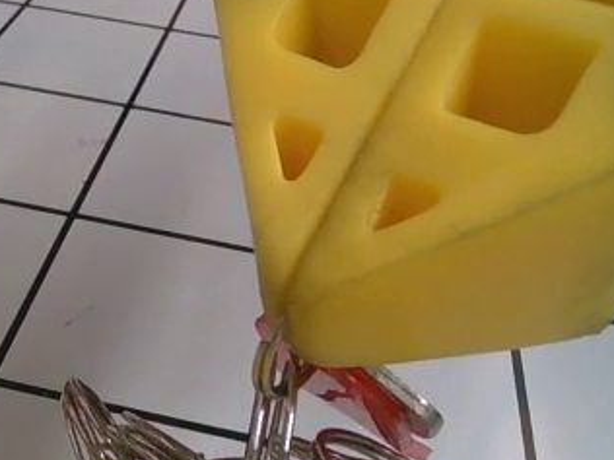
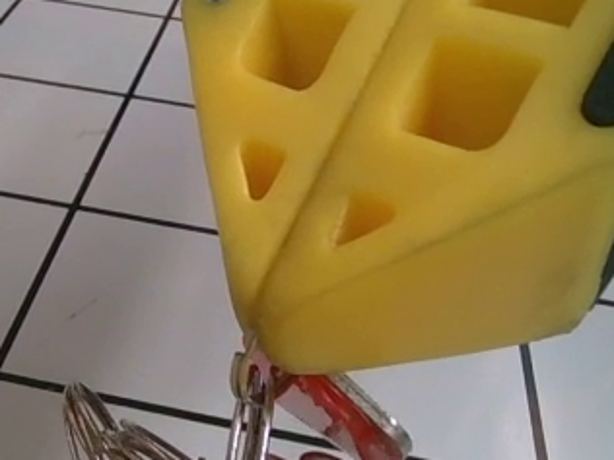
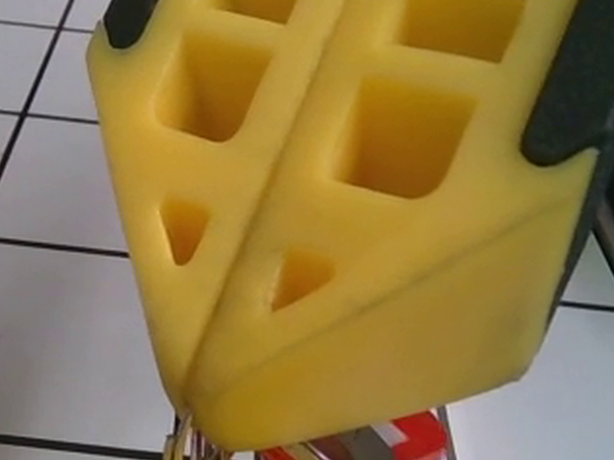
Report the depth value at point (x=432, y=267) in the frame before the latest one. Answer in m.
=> 0.075 m or so.
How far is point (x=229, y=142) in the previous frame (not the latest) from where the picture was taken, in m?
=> Estimated at 0.082 m.
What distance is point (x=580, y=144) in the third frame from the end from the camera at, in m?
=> Somewhere near 0.071 m.
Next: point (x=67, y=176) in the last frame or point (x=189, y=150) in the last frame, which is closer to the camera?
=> Point (x=189, y=150) in the last frame is in front.
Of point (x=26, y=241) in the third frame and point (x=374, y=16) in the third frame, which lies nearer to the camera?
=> Point (x=374, y=16) in the third frame is the nearer one.
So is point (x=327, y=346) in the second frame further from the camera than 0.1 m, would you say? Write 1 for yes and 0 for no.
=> 0
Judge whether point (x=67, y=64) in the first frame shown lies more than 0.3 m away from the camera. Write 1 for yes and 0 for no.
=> 1
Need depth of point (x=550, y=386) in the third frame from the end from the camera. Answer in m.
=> Looks like 0.322 m.
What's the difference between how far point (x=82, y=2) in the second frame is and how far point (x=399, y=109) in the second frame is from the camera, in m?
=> 0.422 m more distance.
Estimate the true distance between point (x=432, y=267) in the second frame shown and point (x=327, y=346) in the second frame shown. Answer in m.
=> Looks like 0.015 m.
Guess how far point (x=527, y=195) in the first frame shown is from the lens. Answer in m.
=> 0.070 m or so.
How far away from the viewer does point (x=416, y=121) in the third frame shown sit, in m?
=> Roughly 0.073 m.
